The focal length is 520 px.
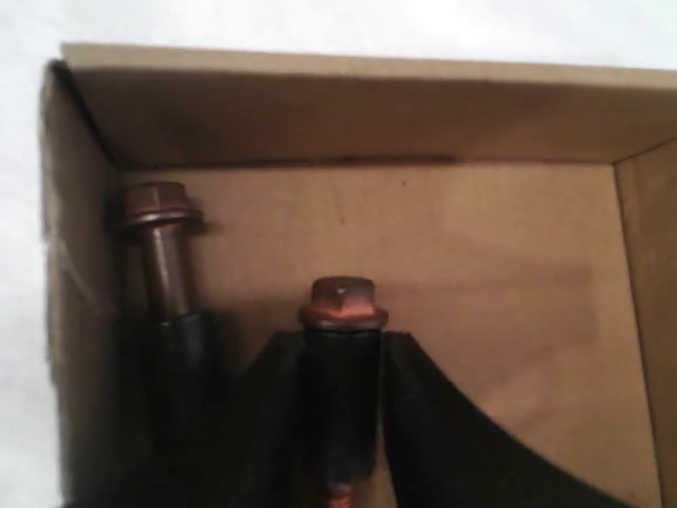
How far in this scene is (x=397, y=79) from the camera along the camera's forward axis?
0.323 feet

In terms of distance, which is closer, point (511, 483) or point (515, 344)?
point (511, 483)

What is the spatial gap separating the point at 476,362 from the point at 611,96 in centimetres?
7.7

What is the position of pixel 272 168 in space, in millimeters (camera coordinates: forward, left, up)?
(138, 18, 17)

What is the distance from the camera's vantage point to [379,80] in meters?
0.10

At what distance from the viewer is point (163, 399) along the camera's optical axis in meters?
0.11

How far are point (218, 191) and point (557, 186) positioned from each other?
10.4cm

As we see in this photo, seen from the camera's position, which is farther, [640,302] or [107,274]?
[640,302]

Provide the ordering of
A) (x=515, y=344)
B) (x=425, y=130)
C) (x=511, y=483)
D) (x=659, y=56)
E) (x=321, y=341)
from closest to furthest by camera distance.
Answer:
(x=511, y=483) < (x=321, y=341) < (x=425, y=130) < (x=515, y=344) < (x=659, y=56)

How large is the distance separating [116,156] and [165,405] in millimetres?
57

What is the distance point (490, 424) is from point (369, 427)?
1.23 inches

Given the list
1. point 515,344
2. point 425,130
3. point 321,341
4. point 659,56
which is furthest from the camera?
point 659,56

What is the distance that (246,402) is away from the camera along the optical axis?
0.279 ft

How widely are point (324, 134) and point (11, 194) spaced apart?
0.243 feet

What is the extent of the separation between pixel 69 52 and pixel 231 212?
58 mm

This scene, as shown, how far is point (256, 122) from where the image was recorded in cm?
11.1

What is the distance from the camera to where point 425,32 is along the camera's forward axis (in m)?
0.16

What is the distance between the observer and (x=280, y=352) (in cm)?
10.3

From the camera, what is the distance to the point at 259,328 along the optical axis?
130 mm

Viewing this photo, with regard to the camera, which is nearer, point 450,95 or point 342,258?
point 450,95

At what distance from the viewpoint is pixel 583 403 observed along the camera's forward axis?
0.15 m

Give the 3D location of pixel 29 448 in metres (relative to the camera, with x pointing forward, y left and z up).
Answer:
(0.115, 0.068, -0.047)

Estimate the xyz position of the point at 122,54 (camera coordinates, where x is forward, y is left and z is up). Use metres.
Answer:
(0.084, 0.035, 0.028)
